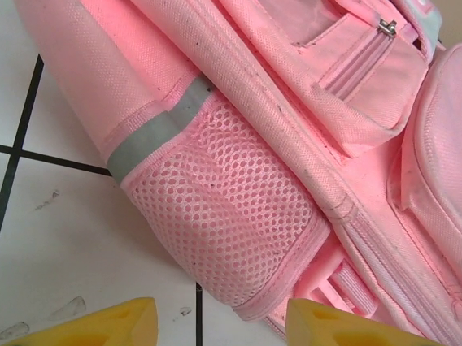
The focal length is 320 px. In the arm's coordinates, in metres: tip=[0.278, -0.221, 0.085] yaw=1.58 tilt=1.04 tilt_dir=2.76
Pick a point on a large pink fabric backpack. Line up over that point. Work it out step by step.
Large pink fabric backpack: pixel (289, 140)
Where the gripper would land: (132, 328)
Error right in the image ~ 0.018 m
Error up in the image ~ 0.058 m
Image right, in the arm's axes = (cos(yaw), sin(yaw)) = (cos(1.58), sin(1.58)) = (-0.009, 1.000)
Image up, in the arm's axes = (-sin(yaw), cos(yaw)) = (-1.000, -0.009)
Move = error right * image right + error up * image up = 0.018 * (-0.009, 1.000) + 0.058 * (-1.000, -0.009) = (-0.058, 0.017) m
Goal = tip + move = (0.278, -0.221) + (-0.058, 0.017) = (0.220, -0.204) m
Distance to move = sqrt((-0.058)**2 + 0.017**2) = 0.060 m
Already lined up (within 0.02 m)? 0.060 >= 0.02, so no
